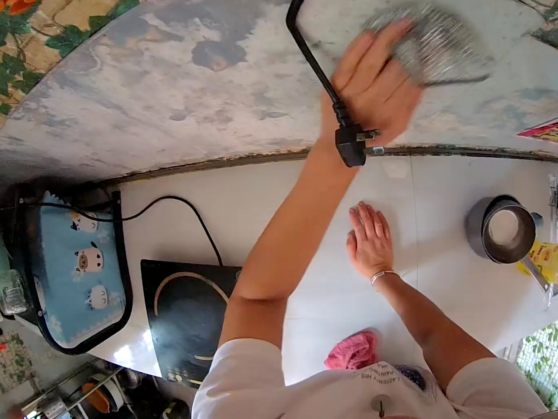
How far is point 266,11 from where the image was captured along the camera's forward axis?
12.4 centimetres

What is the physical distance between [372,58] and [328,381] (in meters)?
0.33

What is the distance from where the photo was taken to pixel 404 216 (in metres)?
0.51

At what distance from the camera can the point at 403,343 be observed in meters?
0.52

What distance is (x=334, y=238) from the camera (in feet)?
2.24

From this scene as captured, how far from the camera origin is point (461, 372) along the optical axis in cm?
18.0

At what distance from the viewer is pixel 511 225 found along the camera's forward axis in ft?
1.28

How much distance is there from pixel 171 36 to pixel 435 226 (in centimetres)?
60.1

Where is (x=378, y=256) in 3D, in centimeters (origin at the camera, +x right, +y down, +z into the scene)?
(20.6, 9.7, 48.8)

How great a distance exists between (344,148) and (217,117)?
7.20 inches

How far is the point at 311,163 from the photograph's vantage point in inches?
10.56

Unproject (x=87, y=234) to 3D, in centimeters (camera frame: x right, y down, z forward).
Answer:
(-49.8, 5.9, 50.8)

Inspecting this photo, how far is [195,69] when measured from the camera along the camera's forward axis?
0.18 m

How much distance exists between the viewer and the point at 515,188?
1.471ft

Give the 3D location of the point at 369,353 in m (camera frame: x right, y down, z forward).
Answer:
(0.202, 0.336, 0.491)
